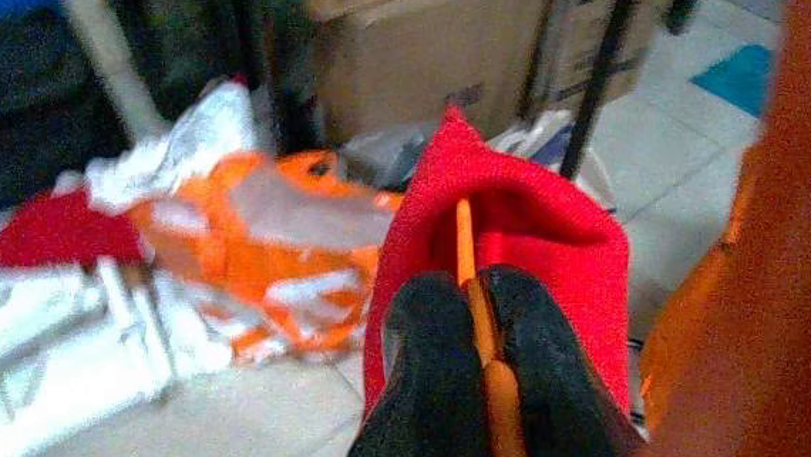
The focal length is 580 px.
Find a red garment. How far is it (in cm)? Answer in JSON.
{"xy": [537, 224], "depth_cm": 12.4}
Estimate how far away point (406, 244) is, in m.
0.119
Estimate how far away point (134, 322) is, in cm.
85.2
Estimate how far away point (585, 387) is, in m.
0.062
